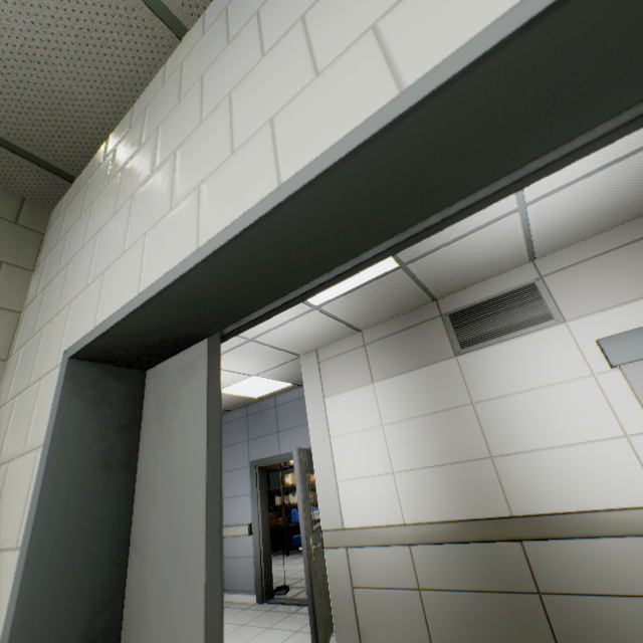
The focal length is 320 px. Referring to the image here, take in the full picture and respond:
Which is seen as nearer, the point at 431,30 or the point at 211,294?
the point at 431,30

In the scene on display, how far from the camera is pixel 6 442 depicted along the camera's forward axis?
1149 millimetres

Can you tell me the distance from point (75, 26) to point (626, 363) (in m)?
3.86

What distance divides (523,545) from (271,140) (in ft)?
11.5

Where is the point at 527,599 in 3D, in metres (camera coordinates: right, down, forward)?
(1.65, 2.22, 2.57)

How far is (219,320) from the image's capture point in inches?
36.0

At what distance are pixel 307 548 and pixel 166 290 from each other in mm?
3895

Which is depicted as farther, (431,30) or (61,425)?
(61,425)

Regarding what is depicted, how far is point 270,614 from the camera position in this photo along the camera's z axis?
477 centimetres

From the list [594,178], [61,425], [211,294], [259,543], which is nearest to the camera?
[211,294]

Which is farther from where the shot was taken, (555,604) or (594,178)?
(555,604)

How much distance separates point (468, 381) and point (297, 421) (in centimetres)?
351

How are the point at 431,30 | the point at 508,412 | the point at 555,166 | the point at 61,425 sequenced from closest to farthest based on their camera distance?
the point at 431,30, the point at 555,166, the point at 61,425, the point at 508,412

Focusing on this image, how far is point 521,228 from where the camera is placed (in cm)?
274

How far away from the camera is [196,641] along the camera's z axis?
0.70m

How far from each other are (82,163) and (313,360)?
3.32m

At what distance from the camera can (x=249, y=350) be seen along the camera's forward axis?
13.7 feet

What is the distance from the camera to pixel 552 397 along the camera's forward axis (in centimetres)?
284

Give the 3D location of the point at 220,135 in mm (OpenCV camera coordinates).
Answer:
(-258, -477, 823)

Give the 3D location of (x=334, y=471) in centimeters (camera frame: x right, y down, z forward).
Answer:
(15, 179, 383)

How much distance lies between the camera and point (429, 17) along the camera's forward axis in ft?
1.63

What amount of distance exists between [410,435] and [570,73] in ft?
11.4

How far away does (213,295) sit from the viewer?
797 mm
